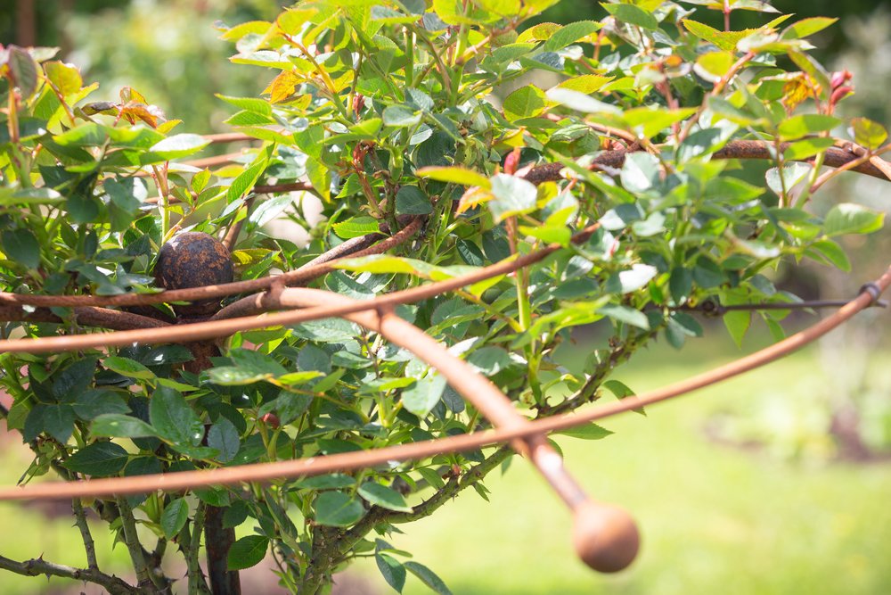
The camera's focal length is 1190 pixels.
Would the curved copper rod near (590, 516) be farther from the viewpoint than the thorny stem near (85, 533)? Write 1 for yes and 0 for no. 0
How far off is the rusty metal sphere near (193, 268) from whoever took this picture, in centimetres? approximately 74.1 centimetres
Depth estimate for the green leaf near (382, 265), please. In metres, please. approximately 0.623 metres
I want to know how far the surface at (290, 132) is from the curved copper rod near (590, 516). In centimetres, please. approximately 36.3 centimetres
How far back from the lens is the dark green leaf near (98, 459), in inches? approximately 28.5 inches
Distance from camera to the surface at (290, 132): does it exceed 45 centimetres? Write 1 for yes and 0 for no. 1
